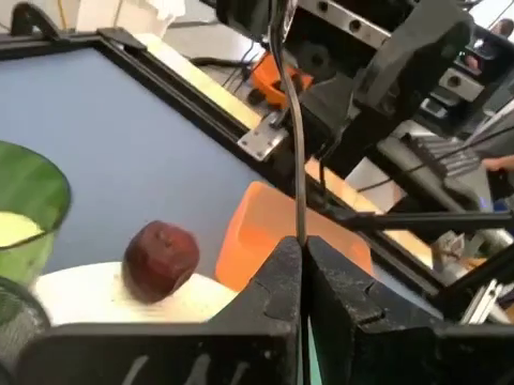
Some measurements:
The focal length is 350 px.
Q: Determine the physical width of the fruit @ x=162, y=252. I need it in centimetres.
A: 7
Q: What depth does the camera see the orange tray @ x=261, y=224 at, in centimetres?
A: 45
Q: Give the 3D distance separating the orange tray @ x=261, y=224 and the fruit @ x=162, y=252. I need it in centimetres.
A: 19
